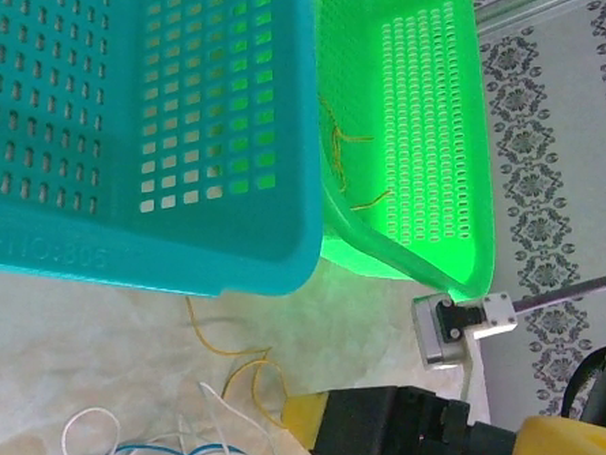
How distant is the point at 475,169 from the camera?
18.77 inches

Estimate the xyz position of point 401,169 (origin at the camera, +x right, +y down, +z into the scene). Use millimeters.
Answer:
(88, -53, 506)

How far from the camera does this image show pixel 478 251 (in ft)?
1.47

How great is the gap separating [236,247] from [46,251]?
0.11 m

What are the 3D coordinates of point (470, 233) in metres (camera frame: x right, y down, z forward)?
(0.136, 0.005, 0.457)

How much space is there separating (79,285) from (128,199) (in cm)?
5.0

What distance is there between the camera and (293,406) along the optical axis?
0.31 metres

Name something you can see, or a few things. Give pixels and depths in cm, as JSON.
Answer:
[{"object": "green basket", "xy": [429, 78], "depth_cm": 52.5}]

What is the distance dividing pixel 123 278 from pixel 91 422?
12.9 cm

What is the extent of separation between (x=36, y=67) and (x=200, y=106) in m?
0.08

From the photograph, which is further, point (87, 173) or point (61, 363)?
point (87, 173)

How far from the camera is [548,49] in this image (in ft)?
2.45

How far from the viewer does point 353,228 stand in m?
0.28

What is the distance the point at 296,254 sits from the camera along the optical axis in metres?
0.22

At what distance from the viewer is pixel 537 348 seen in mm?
717

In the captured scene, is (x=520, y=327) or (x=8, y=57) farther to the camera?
(x=520, y=327)

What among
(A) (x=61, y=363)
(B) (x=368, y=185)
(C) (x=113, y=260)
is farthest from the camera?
(B) (x=368, y=185)

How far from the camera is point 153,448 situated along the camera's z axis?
0.861 ft
